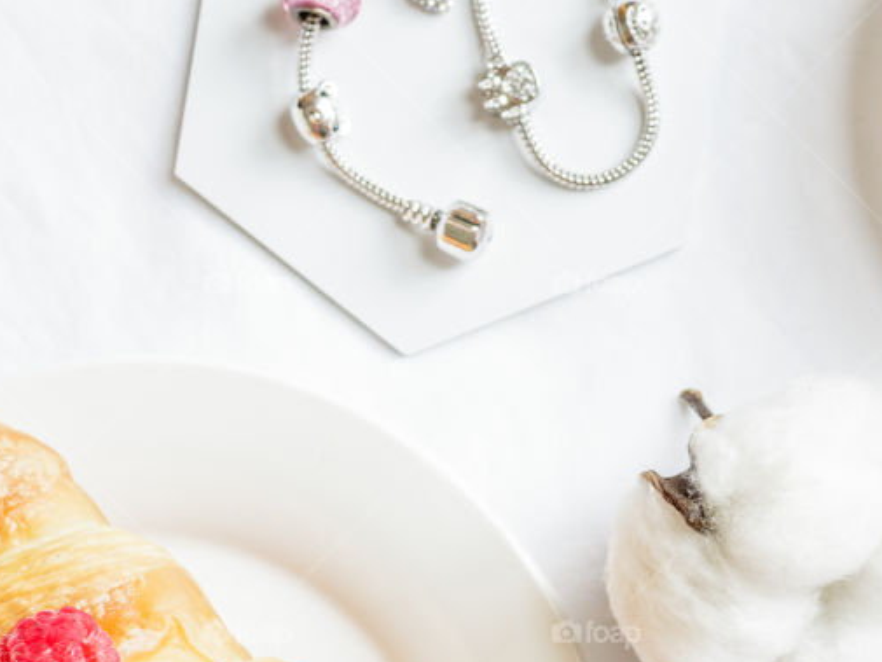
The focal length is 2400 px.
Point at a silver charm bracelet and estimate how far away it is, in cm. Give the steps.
Location: (496, 77)
Opposite edges: (283, 4), (661, 126)
Apparent span = √((661 - 283)² + (126 - 4)²) = 397 px
Physical span ≈ 6.7 cm
Depth = focal length × physical span / apparent span = 2400 × 6.7 / 397 = 40.5 cm
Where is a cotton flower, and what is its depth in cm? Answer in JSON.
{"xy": [793, 545], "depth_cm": 37.3}
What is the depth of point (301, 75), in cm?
40.7
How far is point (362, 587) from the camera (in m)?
0.40
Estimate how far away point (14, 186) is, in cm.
41.6
